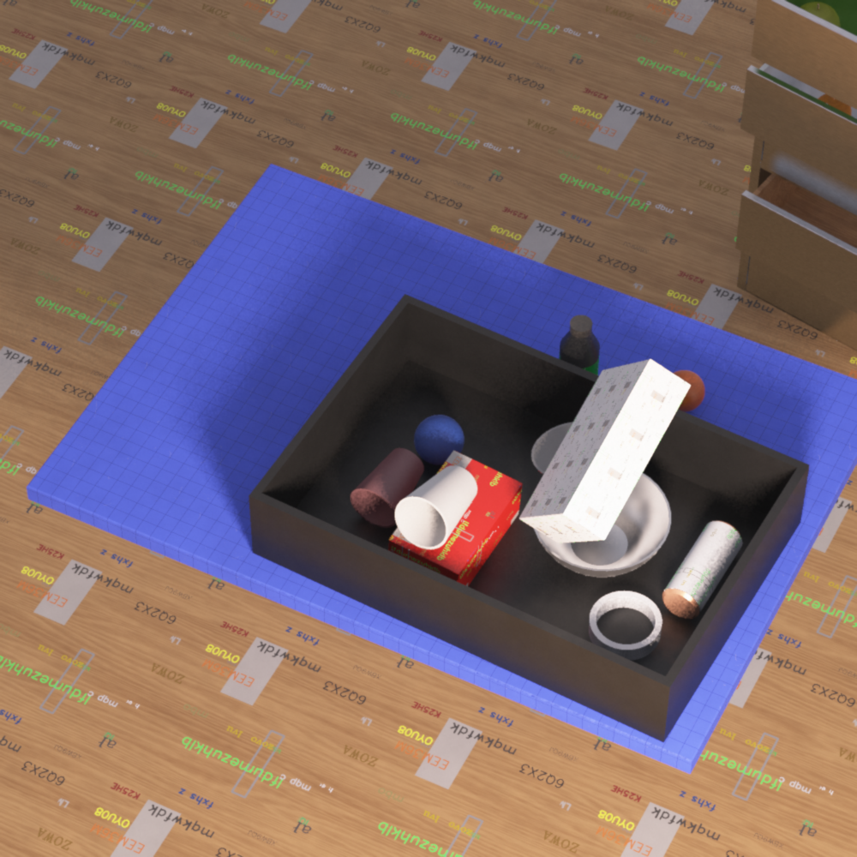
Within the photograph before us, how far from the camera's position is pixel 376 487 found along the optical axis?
12.999ft

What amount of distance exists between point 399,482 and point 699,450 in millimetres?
396

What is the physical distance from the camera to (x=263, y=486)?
3901 mm

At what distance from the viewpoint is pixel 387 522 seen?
13.125 ft

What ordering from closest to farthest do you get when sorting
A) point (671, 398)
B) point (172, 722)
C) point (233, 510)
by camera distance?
point (671, 398) → point (233, 510) → point (172, 722)

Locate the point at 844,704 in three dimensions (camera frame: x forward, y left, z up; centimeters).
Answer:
(473.0, -64.5, -42.8)

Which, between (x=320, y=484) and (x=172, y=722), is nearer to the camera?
(x=320, y=484)

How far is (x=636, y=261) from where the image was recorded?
209.73 inches

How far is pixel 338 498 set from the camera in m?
4.038

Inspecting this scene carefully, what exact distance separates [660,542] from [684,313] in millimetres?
1370

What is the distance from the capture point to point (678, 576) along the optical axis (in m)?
3.898

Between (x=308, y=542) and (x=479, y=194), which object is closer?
(x=308, y=542)

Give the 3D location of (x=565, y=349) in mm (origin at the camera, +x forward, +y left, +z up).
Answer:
(4062, -182, 105)

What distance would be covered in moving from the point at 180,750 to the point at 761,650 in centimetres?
92.2

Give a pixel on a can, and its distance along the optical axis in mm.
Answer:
[702,569], 3899 mm

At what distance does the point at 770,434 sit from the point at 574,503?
1.600 feet

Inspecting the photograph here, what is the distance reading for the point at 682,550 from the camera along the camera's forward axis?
398.4cm

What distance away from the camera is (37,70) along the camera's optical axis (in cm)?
563.0
